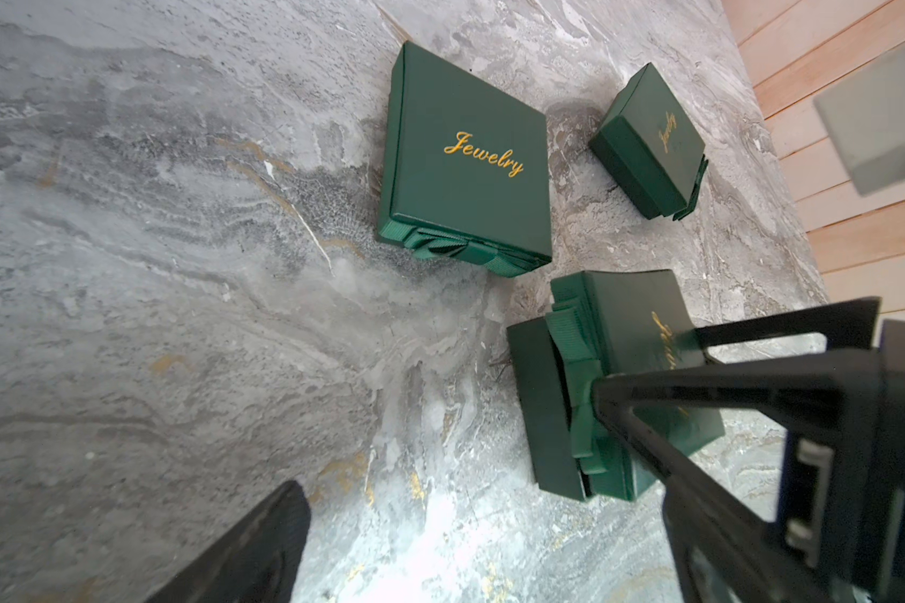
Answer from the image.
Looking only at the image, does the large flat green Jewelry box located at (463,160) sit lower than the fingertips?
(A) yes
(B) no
B
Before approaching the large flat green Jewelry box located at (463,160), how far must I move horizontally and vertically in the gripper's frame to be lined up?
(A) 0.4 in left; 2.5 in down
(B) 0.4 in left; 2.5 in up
B
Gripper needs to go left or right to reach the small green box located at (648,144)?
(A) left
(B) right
B
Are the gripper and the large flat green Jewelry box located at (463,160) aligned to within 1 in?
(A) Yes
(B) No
B
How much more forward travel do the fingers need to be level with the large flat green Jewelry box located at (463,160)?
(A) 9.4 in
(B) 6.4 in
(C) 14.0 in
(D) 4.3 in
D
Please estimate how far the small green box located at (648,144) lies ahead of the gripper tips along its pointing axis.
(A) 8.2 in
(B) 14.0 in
A
